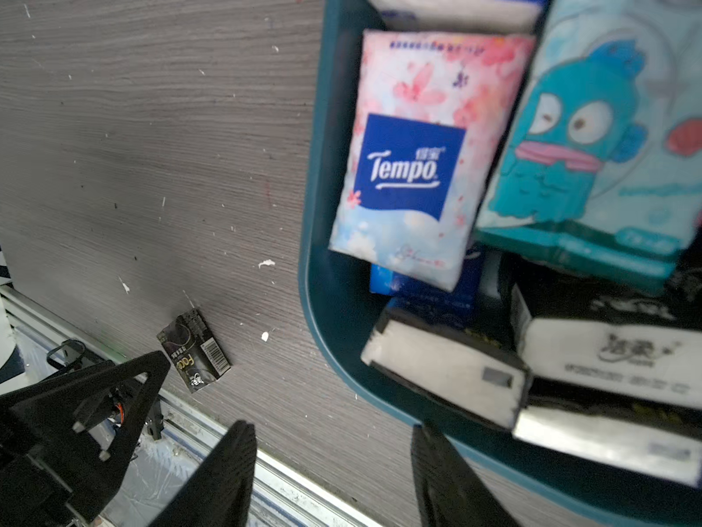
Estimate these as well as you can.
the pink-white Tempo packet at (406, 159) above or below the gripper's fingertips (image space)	Above.
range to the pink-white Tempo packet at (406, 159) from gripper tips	9 cm.
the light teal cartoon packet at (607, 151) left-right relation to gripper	Right.
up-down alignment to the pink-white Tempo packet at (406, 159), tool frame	Up by 7 cm.
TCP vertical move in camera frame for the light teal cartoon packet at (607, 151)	Up.
